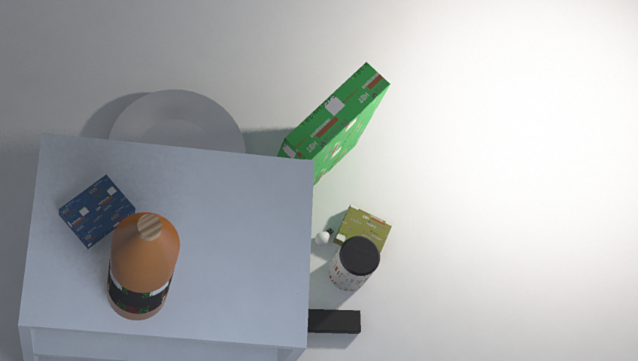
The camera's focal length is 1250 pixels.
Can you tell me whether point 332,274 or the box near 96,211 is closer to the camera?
The box near 96,211.
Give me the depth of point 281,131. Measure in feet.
7.8 feet.
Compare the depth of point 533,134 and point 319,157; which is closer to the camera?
Point 319,157.
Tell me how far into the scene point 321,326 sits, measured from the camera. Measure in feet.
7.3 feet.
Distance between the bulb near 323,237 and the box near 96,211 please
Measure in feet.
1.9 feet.
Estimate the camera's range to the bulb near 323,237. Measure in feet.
7.5 feet.
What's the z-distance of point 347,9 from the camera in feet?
8.2 feet.
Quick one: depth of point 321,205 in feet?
7.7 feet.
